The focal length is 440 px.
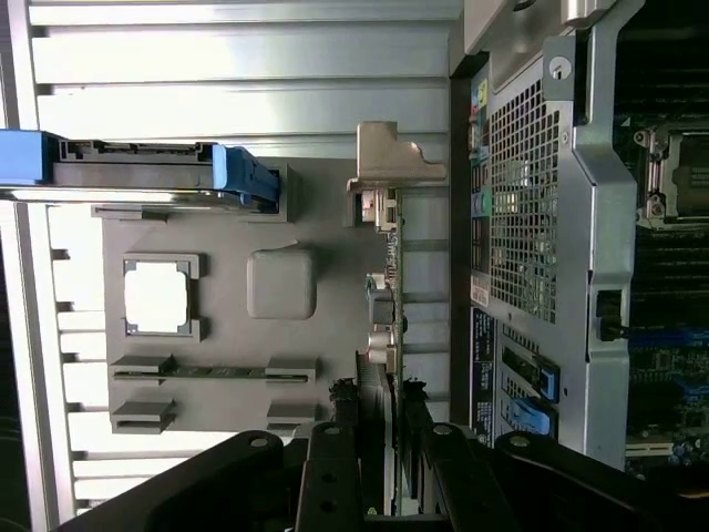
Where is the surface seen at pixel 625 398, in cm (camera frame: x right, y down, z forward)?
(10.6, 4.9, 16.8)

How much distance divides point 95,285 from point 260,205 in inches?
6.49

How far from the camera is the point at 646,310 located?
1.039 feet

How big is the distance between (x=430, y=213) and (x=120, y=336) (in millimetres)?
248

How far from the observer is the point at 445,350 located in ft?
1.110

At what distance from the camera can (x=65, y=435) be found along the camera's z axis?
0.342 m

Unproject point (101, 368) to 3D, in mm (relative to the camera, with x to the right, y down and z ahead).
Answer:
(-197, 76, 337)

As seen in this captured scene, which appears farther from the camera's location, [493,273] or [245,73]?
[245,73]

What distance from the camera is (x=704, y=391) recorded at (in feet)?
1.060

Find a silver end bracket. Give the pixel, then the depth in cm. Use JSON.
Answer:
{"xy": [390, 155], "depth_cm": 13.0}

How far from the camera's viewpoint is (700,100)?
0.983 feet

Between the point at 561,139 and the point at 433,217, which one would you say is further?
the point at 433,217

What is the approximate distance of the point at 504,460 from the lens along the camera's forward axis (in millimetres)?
100

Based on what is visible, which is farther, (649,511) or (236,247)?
(236,247)

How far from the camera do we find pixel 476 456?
0.339ft

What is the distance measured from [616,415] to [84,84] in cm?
38.6

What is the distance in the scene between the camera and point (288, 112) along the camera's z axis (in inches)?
12.56

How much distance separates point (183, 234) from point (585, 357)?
270mm
